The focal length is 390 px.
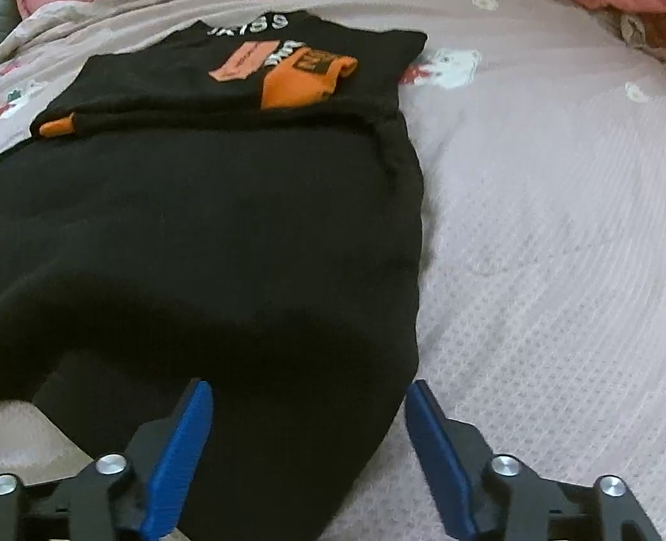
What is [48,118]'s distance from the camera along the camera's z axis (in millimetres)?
292

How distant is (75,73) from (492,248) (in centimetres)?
55.2

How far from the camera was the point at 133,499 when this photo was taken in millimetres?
61

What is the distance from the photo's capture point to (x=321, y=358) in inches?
5.22

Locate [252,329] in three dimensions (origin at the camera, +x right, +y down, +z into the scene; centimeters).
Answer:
(-2.9, 2.1, 13.6)

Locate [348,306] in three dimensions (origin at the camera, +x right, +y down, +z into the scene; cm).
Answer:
(0.6, 1.3, 14.5)

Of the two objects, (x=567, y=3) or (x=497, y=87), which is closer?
(x=497, y=87)

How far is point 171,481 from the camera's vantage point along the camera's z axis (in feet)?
0.237

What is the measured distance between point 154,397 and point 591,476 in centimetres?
17.0

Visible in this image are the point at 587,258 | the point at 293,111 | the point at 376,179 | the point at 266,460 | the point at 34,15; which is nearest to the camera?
the point at 266,460

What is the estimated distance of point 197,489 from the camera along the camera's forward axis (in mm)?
116

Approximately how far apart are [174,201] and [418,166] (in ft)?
0.452

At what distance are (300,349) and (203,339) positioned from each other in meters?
0.036

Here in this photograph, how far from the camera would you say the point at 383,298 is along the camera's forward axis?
15.0cm

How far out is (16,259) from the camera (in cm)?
17.9

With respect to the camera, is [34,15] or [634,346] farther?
[34,15]

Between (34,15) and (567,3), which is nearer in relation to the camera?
(567,3)

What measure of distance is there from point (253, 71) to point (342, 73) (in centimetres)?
7.4

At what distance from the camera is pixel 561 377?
0.134m

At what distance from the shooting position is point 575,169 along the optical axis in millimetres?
212

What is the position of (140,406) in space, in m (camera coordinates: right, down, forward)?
(-0.072, 0.050, 0.128)

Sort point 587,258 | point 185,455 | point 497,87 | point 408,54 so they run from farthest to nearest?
point 408,54 > point 497,87 > point 587,258 > point 185,455

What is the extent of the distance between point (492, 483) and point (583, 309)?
12.0cm
